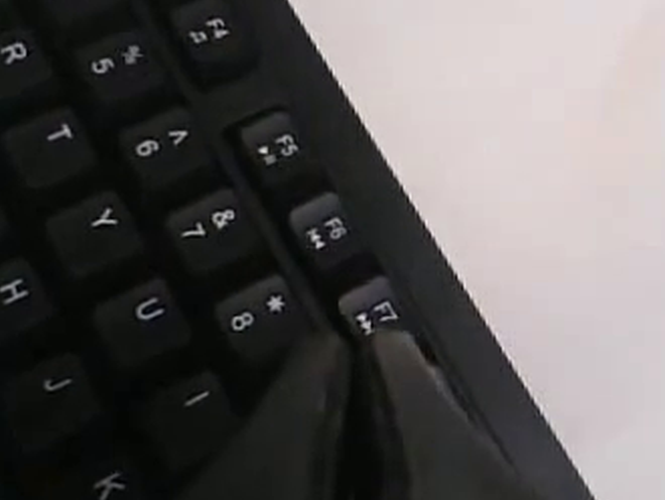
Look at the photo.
Seen from the camera, the spot at (279, 200) lies at a depth of 18.9 centimeters.
The camera's distance to the spot at (464, 400) comes out to 18.5 centimeters.
The z-distance from the camera to the spot at (430, 93) is 22.8 centimeters.
The camera sees the spot at (563, 69) at a depth of 23.8 centimeters.
